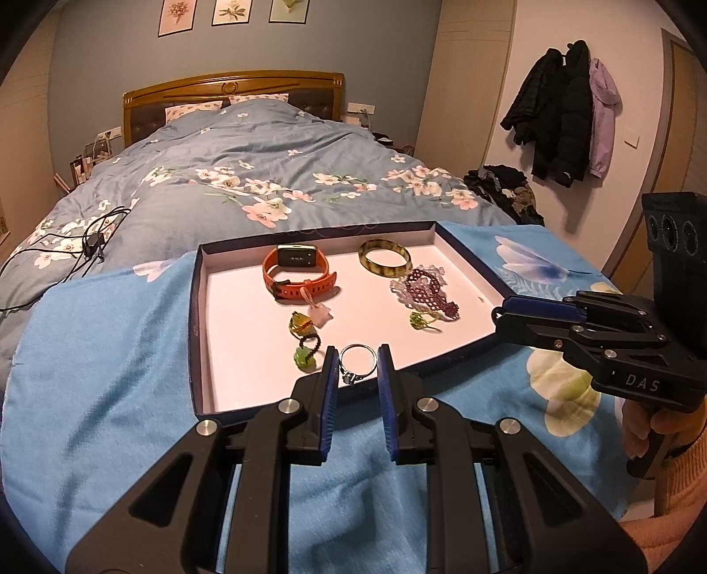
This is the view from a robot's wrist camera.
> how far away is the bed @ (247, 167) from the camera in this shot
approximately 77.7 cm
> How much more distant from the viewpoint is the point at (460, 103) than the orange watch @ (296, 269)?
approximately 151.3 cm
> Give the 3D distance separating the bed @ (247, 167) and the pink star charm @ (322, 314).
approximately 75.2 cm
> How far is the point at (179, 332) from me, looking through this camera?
approximately 19.2 cm
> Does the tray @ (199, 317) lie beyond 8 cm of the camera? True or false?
true
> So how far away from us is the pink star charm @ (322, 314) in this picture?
approximately 23.3 cm
